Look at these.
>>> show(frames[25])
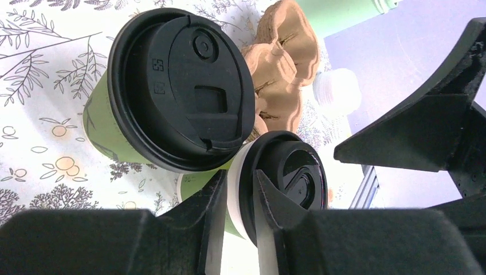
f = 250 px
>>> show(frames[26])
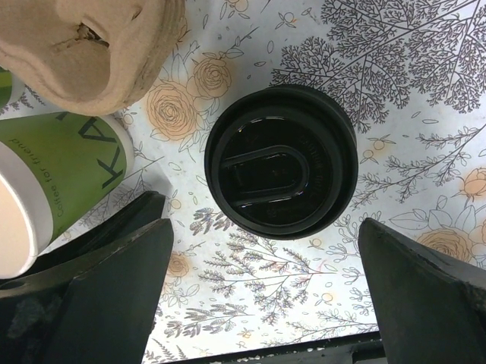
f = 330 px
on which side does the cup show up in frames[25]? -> right
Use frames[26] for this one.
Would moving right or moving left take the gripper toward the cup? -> left
